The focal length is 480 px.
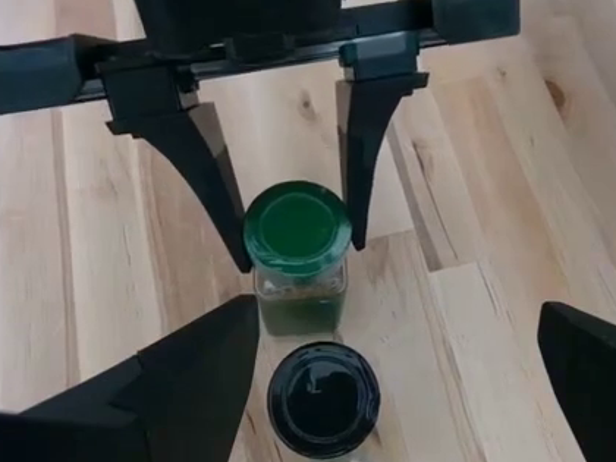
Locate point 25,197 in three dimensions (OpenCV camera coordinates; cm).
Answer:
(-18.8, -2.2, 33.7)

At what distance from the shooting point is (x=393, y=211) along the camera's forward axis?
0.320 metres

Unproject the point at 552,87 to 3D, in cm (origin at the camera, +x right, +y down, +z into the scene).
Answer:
(18.7, -11.0, 34.7)

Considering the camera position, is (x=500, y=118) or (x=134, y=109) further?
(x=500, y=118)

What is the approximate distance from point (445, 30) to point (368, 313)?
0.183 m

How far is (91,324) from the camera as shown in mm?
306

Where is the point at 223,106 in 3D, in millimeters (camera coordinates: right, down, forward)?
(-60, -91, 355)

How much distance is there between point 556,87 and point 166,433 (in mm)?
376

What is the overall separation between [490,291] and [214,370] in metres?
0.255

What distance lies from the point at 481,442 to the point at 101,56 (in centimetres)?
27.1

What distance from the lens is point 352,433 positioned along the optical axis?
0.179 metres

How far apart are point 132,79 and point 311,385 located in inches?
5.05

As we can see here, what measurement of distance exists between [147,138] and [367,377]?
12.2cm

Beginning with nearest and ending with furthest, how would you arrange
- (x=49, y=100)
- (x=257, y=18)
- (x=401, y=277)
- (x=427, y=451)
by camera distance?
(x=257, y=18) → (x=49, y=100) → (x=427, y=451) → (x=401, y=277)

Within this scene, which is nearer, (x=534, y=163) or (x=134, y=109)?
(x=134, y=109)

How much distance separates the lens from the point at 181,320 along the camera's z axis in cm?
30.3

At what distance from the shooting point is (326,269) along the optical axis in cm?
19.2

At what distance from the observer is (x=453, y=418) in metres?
0.274

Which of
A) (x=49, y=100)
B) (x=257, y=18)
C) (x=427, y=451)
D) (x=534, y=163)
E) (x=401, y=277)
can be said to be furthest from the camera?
(x=534, y=163)

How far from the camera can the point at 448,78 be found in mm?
353

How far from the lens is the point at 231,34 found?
0.122 metres

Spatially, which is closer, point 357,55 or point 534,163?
point 357,55

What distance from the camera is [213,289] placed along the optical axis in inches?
12.16
